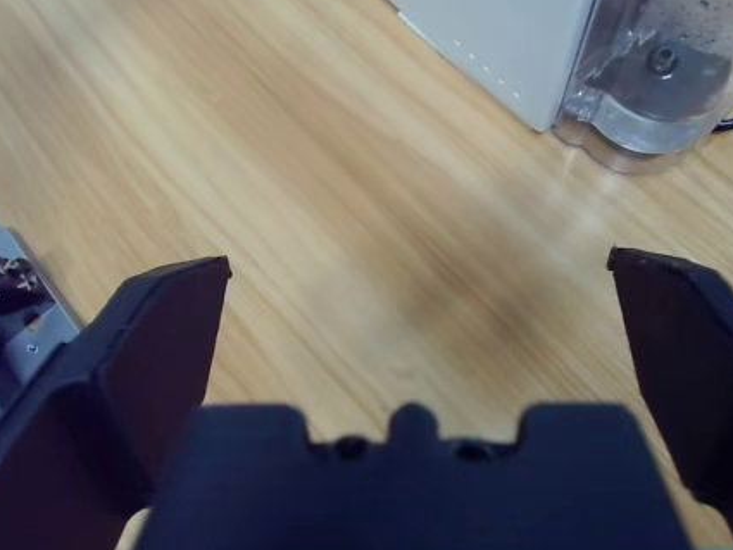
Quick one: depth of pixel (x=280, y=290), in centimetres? About 29.6 cm.
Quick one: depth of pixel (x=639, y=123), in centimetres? About 24.0 cm.
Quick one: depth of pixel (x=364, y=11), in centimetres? About 33.6 cm.
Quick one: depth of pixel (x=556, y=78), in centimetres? About 24.2 cm.
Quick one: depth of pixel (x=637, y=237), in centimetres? About 26.8 cm.
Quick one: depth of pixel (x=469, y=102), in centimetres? About 30.6 cm.
